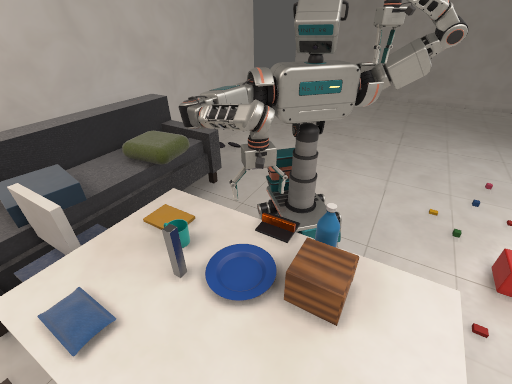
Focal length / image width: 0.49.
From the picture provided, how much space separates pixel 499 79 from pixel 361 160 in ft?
12.89

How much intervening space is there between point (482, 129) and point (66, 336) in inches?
227.62

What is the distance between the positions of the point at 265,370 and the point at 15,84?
9.105 ft

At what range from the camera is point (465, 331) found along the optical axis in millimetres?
1517

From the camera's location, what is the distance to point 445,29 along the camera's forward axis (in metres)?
1.05

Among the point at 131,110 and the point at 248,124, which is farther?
the point at 131,110

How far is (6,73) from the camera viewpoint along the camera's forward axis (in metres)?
2.05

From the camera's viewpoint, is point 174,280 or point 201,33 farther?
point 201,33

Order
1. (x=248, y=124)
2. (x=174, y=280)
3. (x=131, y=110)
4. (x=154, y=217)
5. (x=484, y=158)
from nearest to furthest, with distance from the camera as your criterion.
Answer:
(x=248, y=124) < (x=174, y=280) < (x=154, y=217) < (x=131, y=110) < (x=484, y=158)

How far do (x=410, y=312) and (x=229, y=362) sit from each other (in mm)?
583

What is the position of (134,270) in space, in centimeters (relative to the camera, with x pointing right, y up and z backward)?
(-46.0, -29.7, -98.6)

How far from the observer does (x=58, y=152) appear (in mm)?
2049

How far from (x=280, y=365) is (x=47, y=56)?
291.0 centimetres

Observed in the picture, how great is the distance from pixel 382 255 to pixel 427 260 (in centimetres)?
32.2

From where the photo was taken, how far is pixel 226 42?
4.13 metres

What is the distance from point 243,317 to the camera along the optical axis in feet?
2.70

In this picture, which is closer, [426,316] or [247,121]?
[247,121]

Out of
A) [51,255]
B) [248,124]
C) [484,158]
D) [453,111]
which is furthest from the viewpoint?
[453,111]

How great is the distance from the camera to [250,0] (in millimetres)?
4361

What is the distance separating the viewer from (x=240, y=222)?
121.7 centimetres

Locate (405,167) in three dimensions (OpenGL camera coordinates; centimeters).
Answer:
(185.4, 30.4, -323.0)

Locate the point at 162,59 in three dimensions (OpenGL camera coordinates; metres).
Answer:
(-1.154, 1.636, -3.216)

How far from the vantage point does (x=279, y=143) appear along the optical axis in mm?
3922
